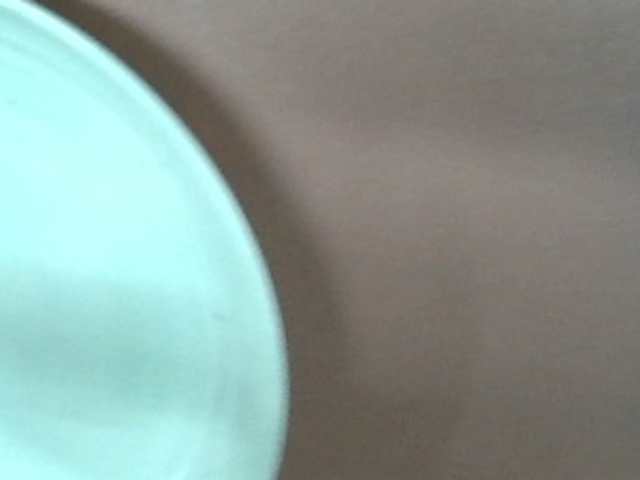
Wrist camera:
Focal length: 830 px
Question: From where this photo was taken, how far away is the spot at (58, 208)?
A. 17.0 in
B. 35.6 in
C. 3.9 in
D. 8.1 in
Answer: D

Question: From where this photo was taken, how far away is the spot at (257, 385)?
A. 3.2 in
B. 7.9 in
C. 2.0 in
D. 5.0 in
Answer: B

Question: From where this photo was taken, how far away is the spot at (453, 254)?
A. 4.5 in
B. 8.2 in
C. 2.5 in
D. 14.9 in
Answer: B

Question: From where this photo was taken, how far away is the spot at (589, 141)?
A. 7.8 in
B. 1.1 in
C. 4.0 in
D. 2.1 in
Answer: A

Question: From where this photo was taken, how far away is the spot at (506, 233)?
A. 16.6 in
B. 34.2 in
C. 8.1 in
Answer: C

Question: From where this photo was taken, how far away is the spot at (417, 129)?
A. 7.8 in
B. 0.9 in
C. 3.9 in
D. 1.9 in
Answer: A

